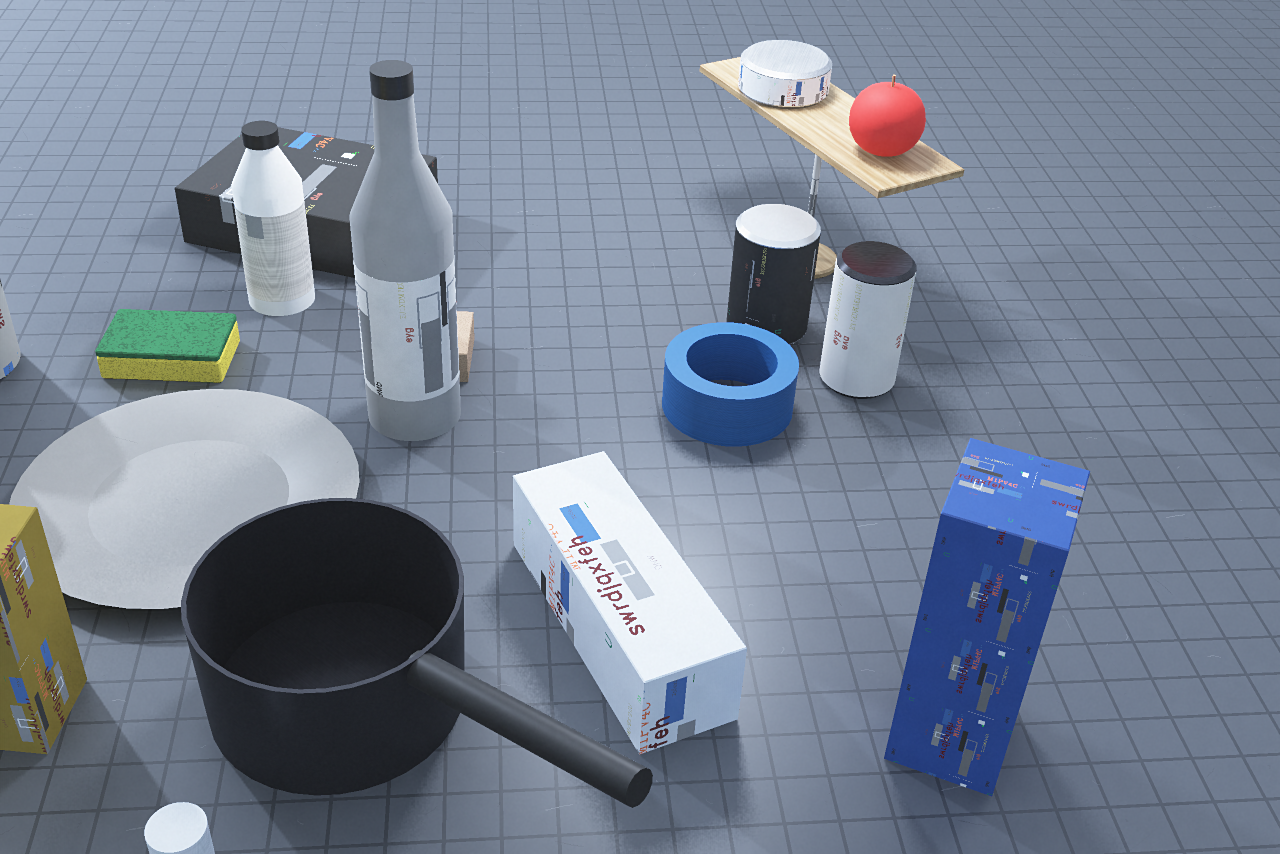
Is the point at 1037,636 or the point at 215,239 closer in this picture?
the point at 1037,636

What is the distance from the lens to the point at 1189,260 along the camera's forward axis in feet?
4.632

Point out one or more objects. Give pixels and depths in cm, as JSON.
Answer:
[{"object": "can", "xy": [784, 74], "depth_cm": 126.0}, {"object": "pot", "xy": [346, 627], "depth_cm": 95.4}]

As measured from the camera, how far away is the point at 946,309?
1.318 m

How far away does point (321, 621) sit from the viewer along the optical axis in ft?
3.142

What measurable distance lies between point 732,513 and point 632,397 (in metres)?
0.165

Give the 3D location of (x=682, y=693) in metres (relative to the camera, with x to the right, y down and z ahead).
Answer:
(0.026, 0.166, 0.866)

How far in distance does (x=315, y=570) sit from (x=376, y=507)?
72mm

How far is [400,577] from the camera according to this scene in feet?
3.120

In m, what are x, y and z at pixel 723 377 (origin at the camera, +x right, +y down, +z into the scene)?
(0.073, -0.043, 1.210)

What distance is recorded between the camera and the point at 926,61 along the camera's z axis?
1787 mm

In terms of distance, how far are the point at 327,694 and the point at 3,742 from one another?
0.230 metres

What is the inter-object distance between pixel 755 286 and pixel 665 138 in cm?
42.4

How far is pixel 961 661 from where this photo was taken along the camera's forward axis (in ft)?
2.679

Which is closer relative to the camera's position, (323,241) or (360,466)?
(360,466)

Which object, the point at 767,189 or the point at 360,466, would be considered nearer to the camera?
the point at 360,466

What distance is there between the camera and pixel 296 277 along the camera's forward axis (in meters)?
1.245

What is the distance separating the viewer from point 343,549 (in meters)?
0.945
